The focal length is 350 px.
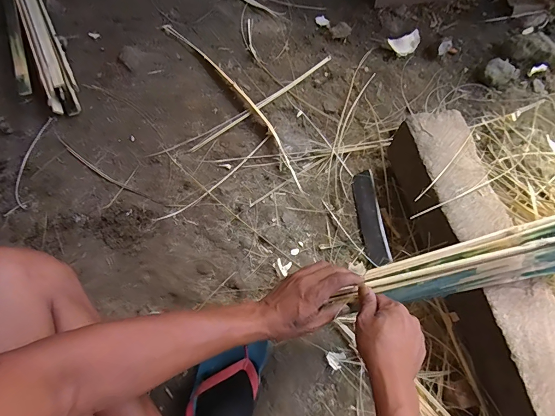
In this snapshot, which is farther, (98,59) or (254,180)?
(98,59)

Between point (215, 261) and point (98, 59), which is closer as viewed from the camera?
point (215, 261)

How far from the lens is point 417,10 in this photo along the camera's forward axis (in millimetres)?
902

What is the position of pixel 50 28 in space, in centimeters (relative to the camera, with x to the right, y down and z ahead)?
(-53.7, -42.4, 81.9)

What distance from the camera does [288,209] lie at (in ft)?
2.330

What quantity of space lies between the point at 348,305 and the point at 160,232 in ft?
1.286

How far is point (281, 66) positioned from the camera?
0.813 m

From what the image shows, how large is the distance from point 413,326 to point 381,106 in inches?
21.24

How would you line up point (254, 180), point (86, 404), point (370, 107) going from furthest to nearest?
point (370, 107) > point (254, 180) > point (86, 404)

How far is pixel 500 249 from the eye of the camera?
49.9cm

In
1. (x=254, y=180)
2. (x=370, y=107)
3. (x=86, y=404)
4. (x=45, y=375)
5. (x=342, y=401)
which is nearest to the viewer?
(x=45, y=375)

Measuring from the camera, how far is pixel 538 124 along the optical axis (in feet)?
2.507

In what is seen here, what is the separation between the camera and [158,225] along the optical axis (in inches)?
26.91

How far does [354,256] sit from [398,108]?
36.7 cm

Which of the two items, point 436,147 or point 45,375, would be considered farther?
point 436,147

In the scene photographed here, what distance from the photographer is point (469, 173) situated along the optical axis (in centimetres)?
60.0

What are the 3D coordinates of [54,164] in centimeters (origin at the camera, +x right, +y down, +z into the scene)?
(-47.1, -9.2, 73.2)

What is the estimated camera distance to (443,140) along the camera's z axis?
24.43 inches

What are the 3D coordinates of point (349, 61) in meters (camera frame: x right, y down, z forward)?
(0.178, -0.361, 0.853)

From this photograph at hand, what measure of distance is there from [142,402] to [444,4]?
109.0cm

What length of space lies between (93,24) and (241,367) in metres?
0.881

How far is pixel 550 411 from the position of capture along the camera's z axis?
1.493 ft

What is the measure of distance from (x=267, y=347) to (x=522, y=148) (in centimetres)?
63.1
